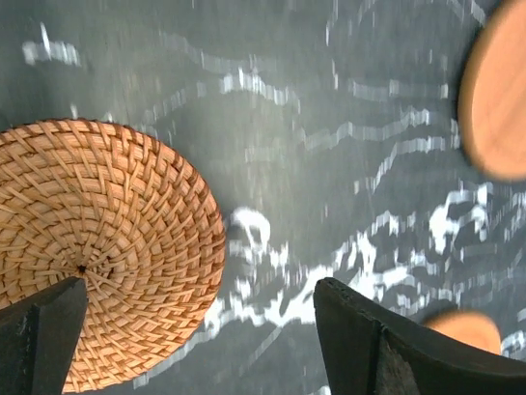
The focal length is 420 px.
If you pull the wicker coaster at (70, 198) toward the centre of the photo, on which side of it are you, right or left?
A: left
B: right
B
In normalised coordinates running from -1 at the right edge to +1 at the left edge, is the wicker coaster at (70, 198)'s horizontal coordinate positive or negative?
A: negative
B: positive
B
